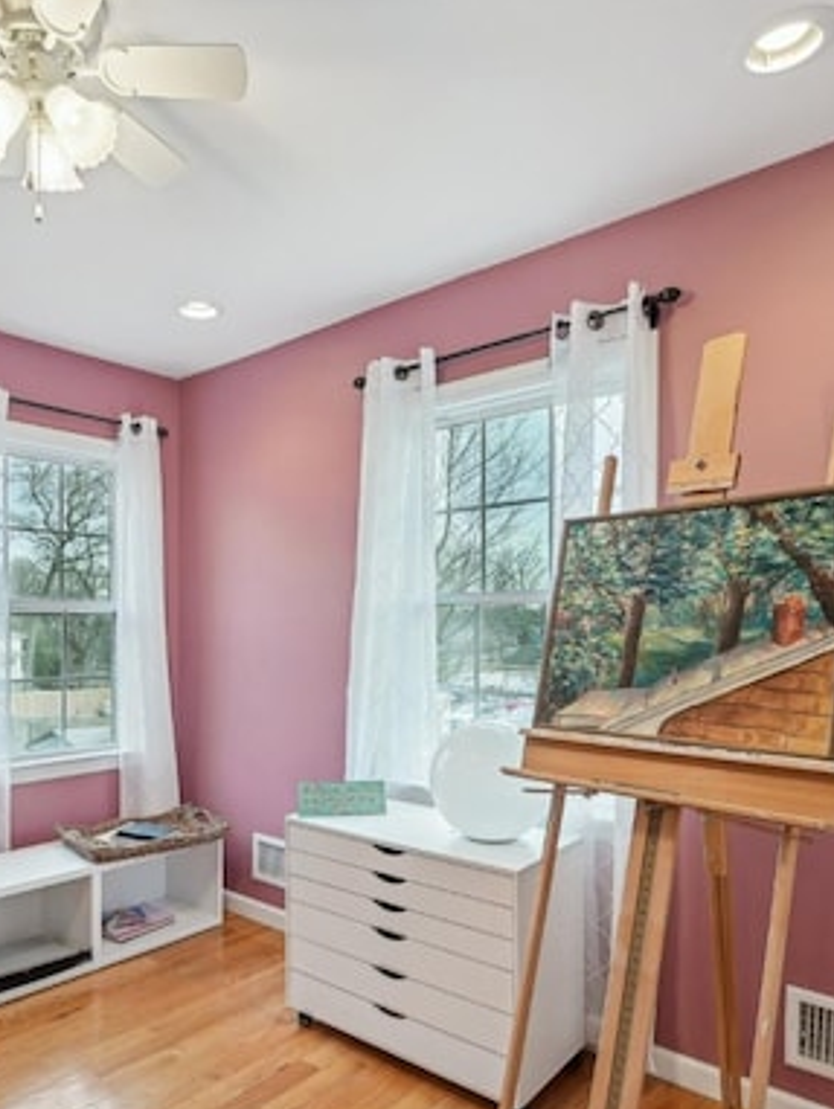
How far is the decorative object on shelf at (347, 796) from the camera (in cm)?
264.8
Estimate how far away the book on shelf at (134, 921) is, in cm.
326.4
